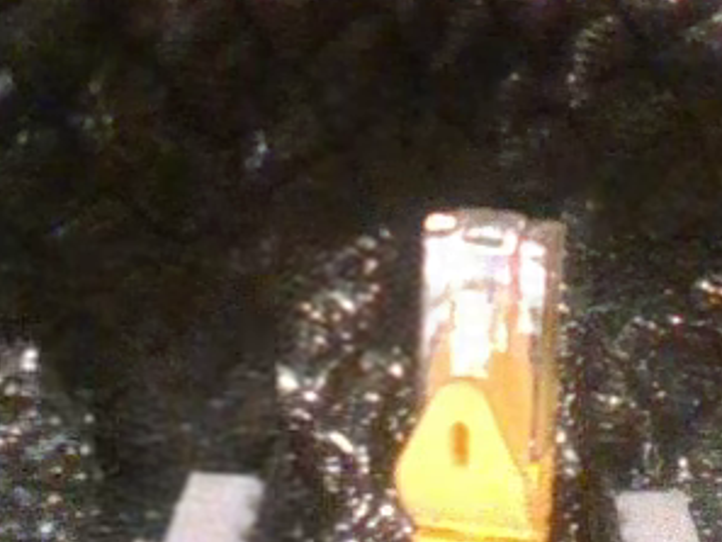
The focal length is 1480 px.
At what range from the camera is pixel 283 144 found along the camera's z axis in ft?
0.422

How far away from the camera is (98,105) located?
0.411 feet

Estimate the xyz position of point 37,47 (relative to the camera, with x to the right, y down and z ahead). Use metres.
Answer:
(-0.026, -0.018, 0.123)

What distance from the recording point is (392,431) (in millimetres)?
141

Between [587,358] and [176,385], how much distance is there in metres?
0.038

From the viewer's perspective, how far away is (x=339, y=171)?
0.130m

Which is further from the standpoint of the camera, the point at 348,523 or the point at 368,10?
the point at 348,523

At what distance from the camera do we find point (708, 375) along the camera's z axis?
0.467ft

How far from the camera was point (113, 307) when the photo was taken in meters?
0.133

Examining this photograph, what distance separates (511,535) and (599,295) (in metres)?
0.024

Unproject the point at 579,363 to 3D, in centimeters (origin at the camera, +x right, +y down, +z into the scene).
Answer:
(2.1, 0.9, 14.0)

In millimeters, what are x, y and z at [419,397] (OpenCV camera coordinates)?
(5, 11, 129)

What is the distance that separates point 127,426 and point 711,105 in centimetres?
6.0

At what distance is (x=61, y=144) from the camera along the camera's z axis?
12.6 centimetres

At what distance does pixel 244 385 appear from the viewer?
0.452 feet

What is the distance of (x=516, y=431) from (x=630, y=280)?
0.021 metres

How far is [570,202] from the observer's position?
134 mm

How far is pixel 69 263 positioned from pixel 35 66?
0.018m

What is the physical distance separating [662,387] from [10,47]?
0.068 metres

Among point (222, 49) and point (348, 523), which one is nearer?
point (222, 49)
